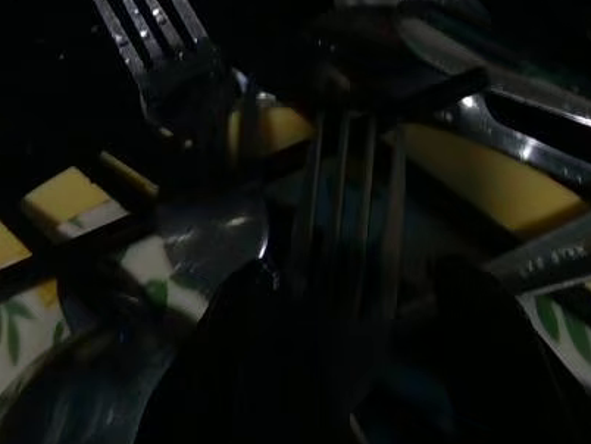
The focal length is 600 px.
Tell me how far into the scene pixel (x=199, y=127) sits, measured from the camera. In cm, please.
It's roughly 15.5 centimeters from the lens.
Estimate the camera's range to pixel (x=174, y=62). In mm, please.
Somewhere near 164 millimeters.
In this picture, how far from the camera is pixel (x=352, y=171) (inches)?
About 4.8 inches from the camera.
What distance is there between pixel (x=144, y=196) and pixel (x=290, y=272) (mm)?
It's about 54 millimeters.
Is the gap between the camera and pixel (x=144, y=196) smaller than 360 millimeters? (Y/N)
Y
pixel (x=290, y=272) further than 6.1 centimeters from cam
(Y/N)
Y
